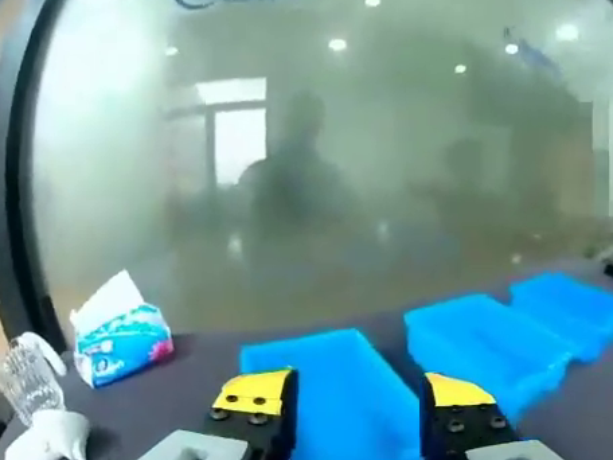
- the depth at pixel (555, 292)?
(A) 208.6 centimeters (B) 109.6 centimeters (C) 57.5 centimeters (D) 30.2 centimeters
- D
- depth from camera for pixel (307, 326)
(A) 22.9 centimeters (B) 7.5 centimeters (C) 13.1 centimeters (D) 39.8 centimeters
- D
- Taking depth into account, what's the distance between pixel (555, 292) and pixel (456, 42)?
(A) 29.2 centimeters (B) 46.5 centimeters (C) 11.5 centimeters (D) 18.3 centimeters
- B
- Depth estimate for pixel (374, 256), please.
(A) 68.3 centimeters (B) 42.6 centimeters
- B
